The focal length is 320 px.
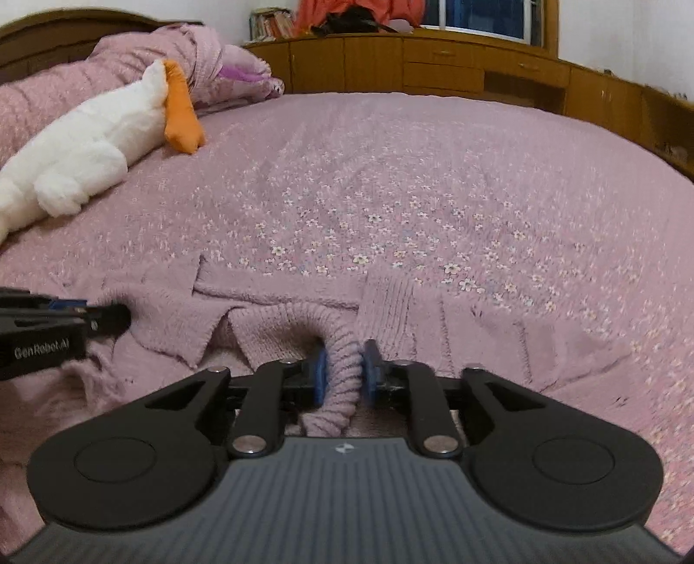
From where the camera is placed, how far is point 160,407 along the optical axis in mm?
66

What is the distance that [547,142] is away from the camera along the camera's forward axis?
1.995ft

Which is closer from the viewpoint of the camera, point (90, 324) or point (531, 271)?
point (90, 324)

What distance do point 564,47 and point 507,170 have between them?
2608 mm

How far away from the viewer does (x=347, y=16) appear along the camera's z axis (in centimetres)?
171.3

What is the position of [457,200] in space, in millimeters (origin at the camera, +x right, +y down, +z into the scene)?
(122, -76, 342)

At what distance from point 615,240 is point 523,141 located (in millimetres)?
402

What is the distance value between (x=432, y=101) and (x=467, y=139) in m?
0.559

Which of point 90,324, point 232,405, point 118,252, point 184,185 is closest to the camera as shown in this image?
point 232,405

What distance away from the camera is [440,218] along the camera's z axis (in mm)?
308

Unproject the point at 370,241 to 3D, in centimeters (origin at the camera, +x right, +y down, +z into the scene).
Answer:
(1.8, -2.3, 27.8)

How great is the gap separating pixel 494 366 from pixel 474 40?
2.306 metres

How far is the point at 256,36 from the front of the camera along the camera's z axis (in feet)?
6.432

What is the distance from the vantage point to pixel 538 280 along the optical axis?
226 millimetres

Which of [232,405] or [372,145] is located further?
[372,145]

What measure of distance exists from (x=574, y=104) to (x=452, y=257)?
232.5cm

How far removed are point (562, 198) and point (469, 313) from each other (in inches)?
11.36

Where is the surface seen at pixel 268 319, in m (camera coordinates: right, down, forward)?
(-0.039, 0.025, 0.151)

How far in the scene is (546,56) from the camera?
153.9 cm

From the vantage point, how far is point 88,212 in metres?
0.391

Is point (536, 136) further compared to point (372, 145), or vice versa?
point (536, 136)

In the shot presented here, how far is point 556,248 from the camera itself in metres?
0.261

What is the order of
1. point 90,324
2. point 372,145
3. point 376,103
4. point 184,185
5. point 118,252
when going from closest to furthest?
point 90,324 → point 118,252 → point 184,185 → point 372,145 → point 376,103
